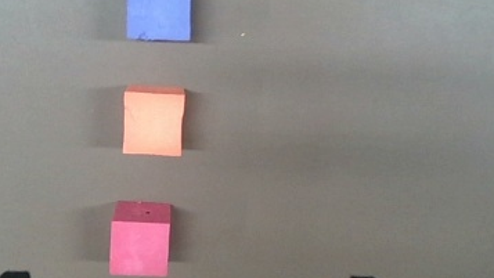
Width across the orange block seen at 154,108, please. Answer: 5.6 centimetres
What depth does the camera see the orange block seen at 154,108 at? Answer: 53.1 centimetres
